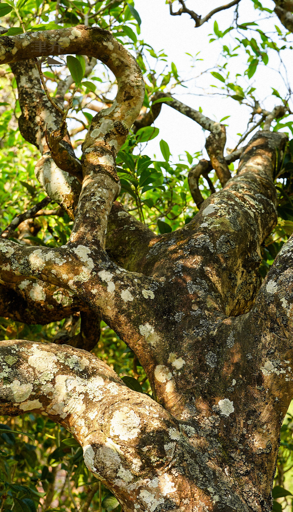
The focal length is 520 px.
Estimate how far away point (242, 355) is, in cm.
75.8
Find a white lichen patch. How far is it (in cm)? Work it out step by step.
Location: (125, 424)
Endpoints: (125, 407), (125, 440)
Size in pixels = 440 - 407 = 33 px
Actual size ≈ 4.4 cm
Distance = focal length * actual size / size in pixels = 520 * 4.4 / 33 = 69.3 cm
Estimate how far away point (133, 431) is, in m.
0.69
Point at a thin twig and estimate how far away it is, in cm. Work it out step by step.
Location: (46, 89)
Endpoints: (35, 59), (62, 115)
Size in pixels = sqrt((62 - 35)^2 + (115 - 59)^2) = 62 px
Actual size ≈ 10.2 cm
Distance = focal length * actual size / size in pixels = 520 * 10.2 / 62 = 85.5 cm
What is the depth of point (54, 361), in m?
0.76
